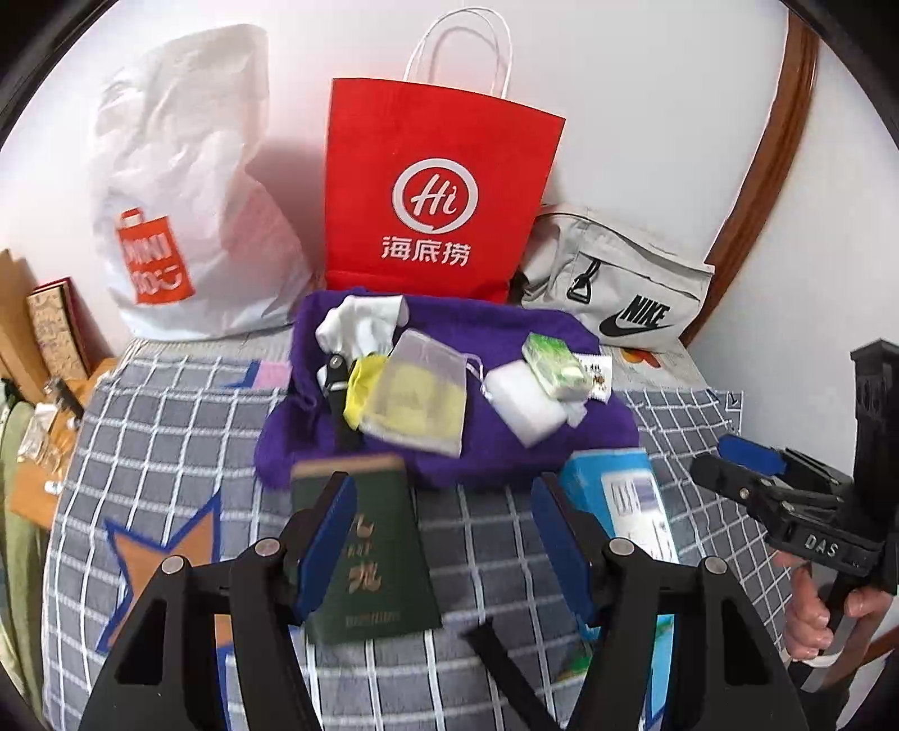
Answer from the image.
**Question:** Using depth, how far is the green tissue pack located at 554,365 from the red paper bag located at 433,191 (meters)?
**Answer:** 0.213 meters

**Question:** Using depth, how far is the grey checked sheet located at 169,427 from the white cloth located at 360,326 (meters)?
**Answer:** 0.220 meters

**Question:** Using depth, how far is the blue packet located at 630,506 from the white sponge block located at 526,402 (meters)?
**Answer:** 0.137 meters

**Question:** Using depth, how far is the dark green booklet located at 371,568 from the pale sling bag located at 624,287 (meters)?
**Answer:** 0.433 meters

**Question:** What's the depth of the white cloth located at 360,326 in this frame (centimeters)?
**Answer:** It's roughly 32.7 centimeters from the lens.

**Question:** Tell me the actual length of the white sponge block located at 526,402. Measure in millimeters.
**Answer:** 83 millimeters end to end.

